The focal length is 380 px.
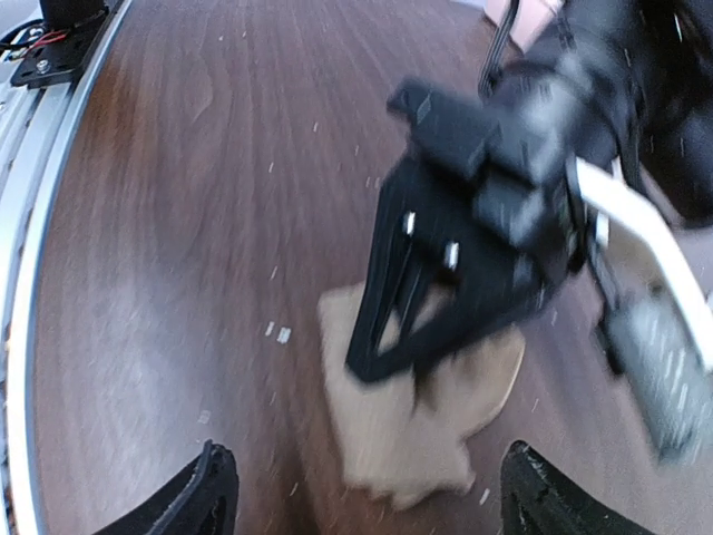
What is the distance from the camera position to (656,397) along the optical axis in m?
0.076

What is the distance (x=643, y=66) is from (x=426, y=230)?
112mm

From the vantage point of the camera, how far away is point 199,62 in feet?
0.821

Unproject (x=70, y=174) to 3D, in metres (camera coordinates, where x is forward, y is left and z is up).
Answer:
(0.175, 0.175, 0.054)

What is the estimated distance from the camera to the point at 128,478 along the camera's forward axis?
117 millimetres

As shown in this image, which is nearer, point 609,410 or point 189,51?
point 609,410

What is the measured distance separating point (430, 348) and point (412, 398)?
0.051 metres

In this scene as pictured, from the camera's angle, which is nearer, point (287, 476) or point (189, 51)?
point (287, 476)

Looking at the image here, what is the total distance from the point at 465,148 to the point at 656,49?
0.347 feet

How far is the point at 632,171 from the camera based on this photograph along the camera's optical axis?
12.6 centimetres

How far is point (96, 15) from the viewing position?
23.8 centimetres

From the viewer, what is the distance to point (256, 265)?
0.180 meters

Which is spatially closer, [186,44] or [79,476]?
[79,476]

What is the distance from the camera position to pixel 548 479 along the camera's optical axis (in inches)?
2.66

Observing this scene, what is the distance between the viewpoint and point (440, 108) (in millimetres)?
107

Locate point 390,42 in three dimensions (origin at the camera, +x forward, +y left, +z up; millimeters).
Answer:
(332, -28, 221)

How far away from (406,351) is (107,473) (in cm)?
13.4

